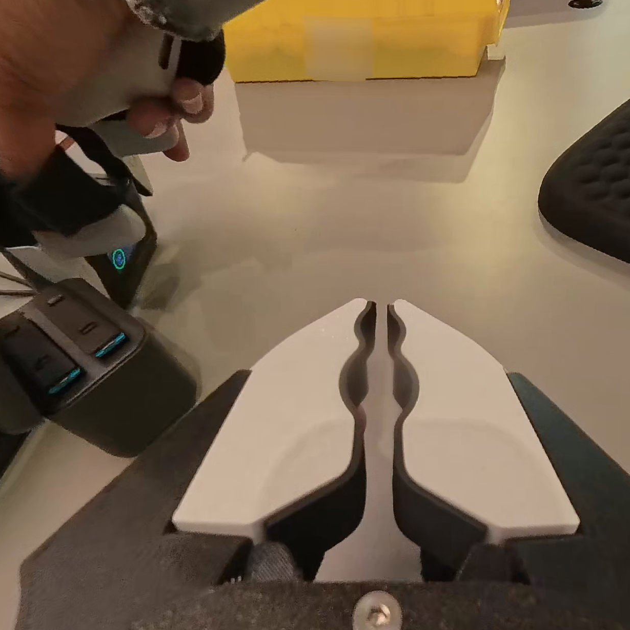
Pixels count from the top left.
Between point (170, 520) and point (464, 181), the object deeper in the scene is point (464, 181).
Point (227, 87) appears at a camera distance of 19.3 inches.
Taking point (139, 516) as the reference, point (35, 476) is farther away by 5.8 inches.
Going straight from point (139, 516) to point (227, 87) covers 20.0 inches.
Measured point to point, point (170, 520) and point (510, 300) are 7.6 inches apart.
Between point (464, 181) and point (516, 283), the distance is 4.0 inches.
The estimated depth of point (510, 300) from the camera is 8.1 inches.
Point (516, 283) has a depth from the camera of 8.4 inches.
